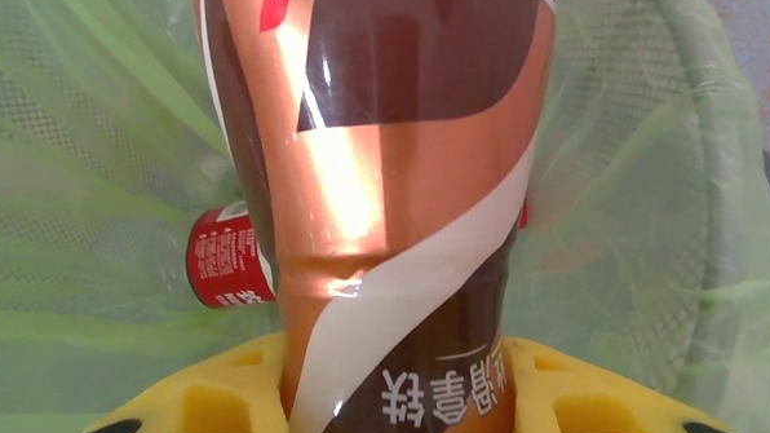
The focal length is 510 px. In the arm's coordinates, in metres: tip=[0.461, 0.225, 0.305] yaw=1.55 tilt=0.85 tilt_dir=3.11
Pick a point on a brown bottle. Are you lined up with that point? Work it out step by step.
Brown bottle: at (374, 4)
Where the gripper would land if lowered straight down: (411, 365)
Gap right in the image ≈ -0.005 m
Gap up in the image ≈ 0.039 m
Image right, in the arm's axes = (cos(yaw), sin(yaw)) = (cos(1.55), sin(1.55)) = (0.021, 1.000)
Image up, in the arm's axes = (-sin(yaw), cos(yaw)) = (-1.000, 0.021)
Move = gap right × image right + gap up × image up = -0.005 × (0.021, 1.000) + 0.039 × (-1.000, 0.021) = (-0.039, -0.004) m
New position = tip + move = (0.461, 0.225) + (-0.039, -0.004) = (0.422, 0.221) m
Distance to move = √((-0.039)² + (-0.004)²) = 0.039 m
Lined up (within 0.02 m)? 0.039 ≥ 0.02, so no
